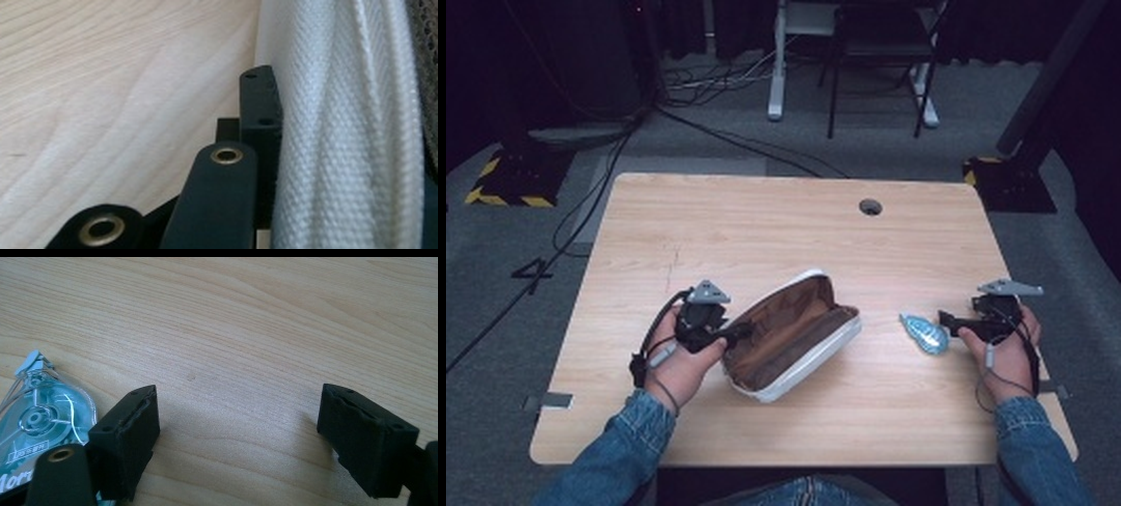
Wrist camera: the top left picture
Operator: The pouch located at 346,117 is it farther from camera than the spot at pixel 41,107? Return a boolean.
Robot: false
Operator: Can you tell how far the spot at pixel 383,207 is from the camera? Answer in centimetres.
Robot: 6.4 cm
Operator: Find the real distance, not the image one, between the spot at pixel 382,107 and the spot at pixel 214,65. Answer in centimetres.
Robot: 13.3 cm
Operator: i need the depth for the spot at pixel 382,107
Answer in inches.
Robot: 2.8 in
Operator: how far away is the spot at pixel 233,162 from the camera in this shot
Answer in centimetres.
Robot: 7.7 cm
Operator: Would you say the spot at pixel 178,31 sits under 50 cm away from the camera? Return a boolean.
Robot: true
